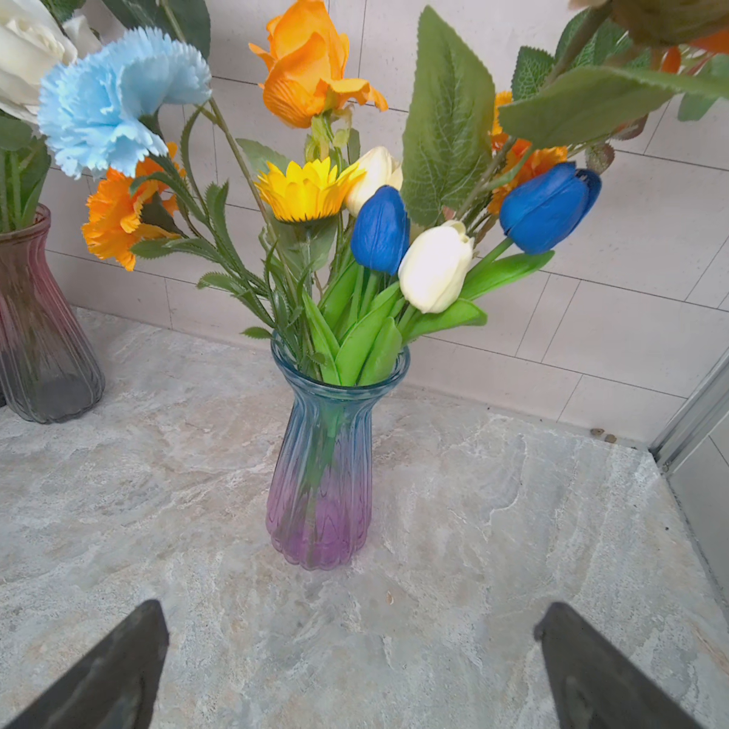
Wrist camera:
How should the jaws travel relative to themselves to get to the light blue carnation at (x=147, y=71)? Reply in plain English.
8.4 cm to the left, 11.8 cm up and 13.4 cm forward to get there.

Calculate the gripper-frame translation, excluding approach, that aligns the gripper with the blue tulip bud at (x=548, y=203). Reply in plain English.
Adjust 8.9 cm to the right and 7.2 cm up.

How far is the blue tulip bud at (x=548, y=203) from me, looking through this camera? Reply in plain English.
It's roughly 18.9 cm from the lens.

